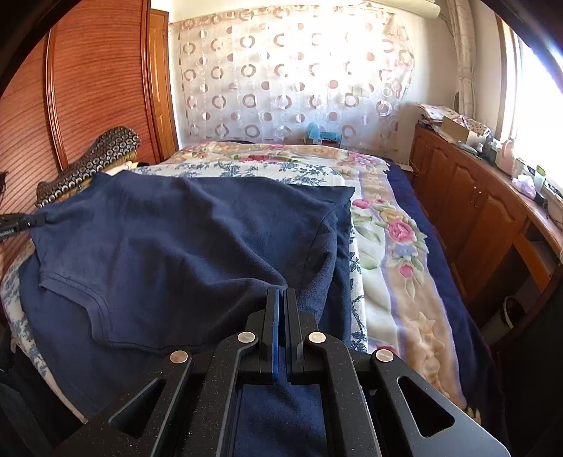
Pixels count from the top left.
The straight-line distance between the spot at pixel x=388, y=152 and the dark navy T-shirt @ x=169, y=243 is 197.9 centimeters.
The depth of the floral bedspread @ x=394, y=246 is 58.9 centimeters.
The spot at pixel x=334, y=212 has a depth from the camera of 23.2 centimeters.
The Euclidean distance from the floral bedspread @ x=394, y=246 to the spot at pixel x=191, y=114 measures 216.8 centimeters.
